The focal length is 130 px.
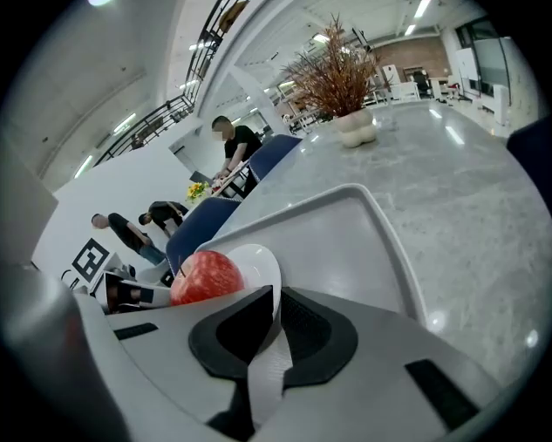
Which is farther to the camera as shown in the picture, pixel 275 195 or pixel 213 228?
pixel 213 228

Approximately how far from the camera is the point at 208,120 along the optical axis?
3597 mm

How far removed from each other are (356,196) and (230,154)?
158.5cm

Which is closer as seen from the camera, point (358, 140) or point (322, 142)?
point (358, 140)

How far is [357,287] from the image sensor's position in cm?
9.6

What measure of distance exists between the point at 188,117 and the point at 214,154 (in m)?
1.51

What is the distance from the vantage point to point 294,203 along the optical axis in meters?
0.26

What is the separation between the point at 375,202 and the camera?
117mm

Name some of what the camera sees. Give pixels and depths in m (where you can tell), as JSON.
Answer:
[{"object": "apple", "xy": [205, 276]}, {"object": "plate", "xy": [257, 263], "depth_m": 0.159}]

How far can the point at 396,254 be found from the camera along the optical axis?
82 millimetres

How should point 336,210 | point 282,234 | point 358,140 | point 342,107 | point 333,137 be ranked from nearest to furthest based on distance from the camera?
point 336,210 → point 282,234 → point 342,107 → point 358,140 → point 333,137

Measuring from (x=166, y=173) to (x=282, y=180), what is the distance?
9.262ft

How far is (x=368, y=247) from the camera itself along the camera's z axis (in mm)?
110

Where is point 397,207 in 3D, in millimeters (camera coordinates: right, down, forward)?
(148, -17, 128)

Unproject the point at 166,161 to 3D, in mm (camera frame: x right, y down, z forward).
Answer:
(-2114, -1164, 2019)

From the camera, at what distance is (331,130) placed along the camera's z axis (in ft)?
1.55

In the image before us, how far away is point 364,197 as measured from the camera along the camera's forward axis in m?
0.13

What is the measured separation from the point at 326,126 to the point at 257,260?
2.353 ft
